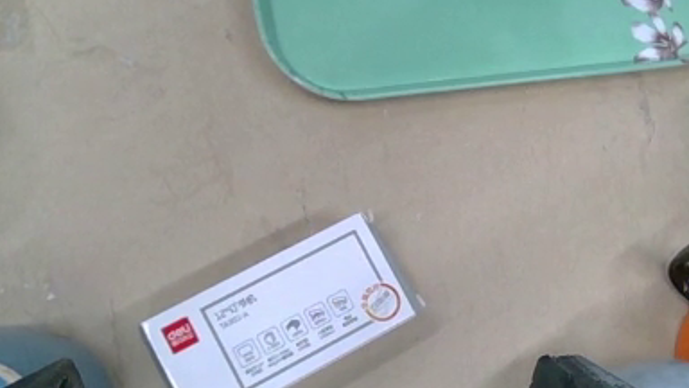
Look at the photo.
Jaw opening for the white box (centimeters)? 5 centimetres.
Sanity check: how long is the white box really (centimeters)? 11 centimetres.
